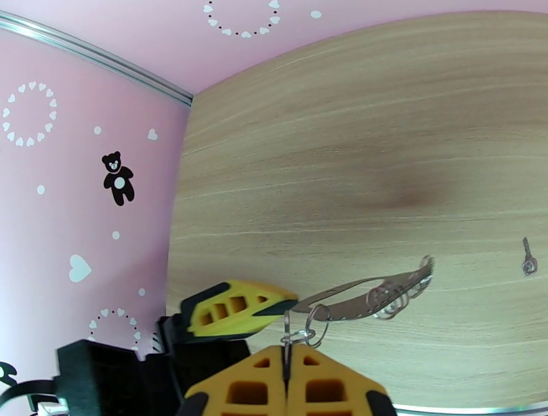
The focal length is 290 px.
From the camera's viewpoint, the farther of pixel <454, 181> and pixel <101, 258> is pixel <101, 258>.
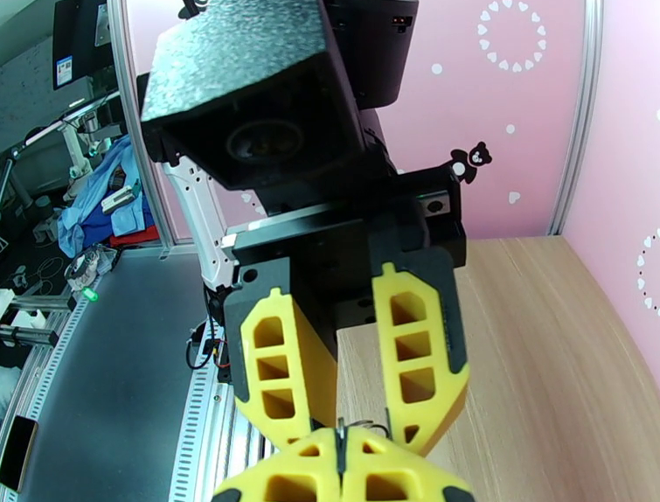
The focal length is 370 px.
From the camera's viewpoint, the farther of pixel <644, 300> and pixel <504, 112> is pixel <504, 112>.
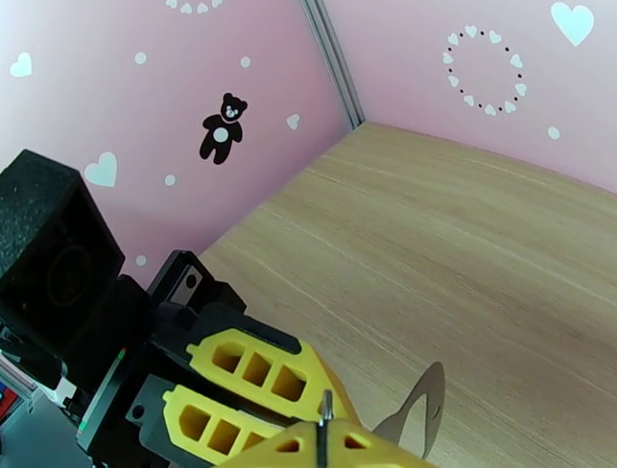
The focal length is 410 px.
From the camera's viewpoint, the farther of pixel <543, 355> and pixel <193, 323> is pixel <543, 355>.
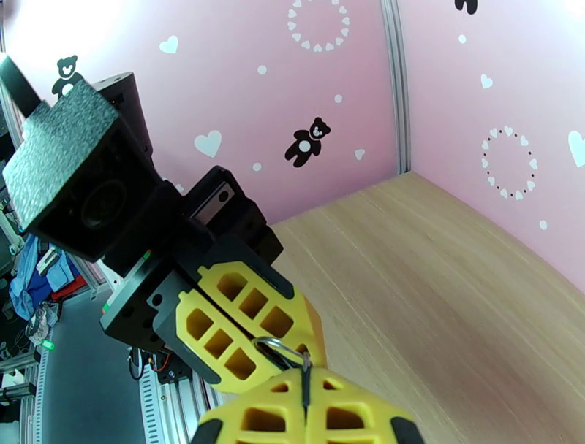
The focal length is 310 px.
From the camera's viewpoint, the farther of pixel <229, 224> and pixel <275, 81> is pixel <275, 81>.
